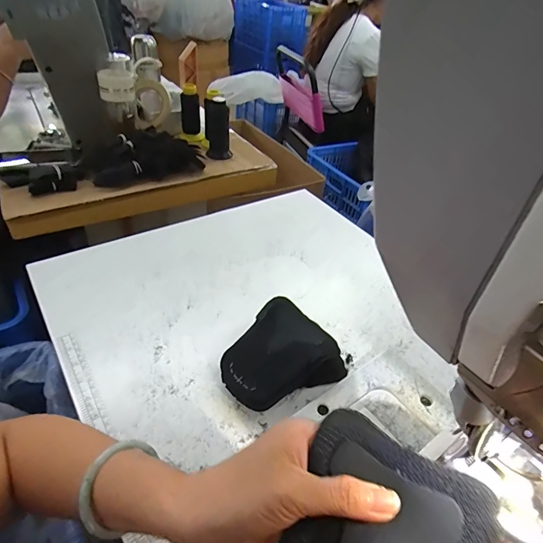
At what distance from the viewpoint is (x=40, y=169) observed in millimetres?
689

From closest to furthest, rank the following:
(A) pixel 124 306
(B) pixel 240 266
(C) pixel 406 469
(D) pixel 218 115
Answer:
(C) pixel 406 469 → (A) pixel 124 306 → (B) pixel 240 266 → (D) pixel 218 115

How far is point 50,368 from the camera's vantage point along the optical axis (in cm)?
62.5

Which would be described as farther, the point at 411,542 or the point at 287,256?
the point at 287,256

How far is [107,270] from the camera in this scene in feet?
1.812

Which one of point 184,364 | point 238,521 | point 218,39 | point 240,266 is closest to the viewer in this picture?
point 238,521

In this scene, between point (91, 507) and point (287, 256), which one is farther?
point (287, 256)

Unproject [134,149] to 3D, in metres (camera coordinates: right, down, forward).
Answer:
(-0.258, -0.230, 0.711)

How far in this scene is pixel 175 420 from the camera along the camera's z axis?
40.5cm

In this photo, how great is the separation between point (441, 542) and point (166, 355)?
34.8cm

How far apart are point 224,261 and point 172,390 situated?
0.743ft

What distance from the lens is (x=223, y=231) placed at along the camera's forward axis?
0.650 m

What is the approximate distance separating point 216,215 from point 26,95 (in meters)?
0.768

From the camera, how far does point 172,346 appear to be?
1.556ft

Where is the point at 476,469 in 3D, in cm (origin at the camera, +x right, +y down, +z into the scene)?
(11.3, 10.8, 20.8)

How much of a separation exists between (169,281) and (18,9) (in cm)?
49.3

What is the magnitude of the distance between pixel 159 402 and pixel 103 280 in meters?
0.211

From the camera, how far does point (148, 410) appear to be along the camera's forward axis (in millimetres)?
409

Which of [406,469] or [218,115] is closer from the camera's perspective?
[406,469]

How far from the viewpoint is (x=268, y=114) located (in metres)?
1.762

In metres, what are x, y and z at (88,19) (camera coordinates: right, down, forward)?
(-0.312, -0.430, 0.644)

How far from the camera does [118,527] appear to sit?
253 mm

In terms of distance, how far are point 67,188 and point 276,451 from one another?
0.645 m
